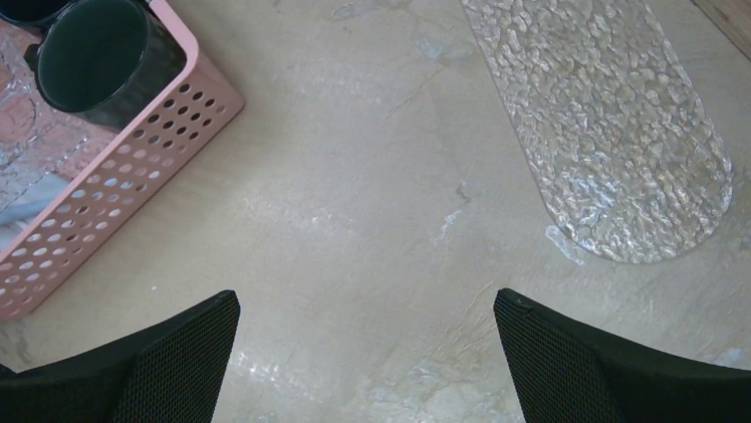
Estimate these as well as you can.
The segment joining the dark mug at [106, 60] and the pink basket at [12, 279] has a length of one hundred seventy-three millimetres.
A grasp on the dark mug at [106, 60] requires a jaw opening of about eighty-nine millimetres.
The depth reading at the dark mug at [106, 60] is three hundred fifteen millimetres.
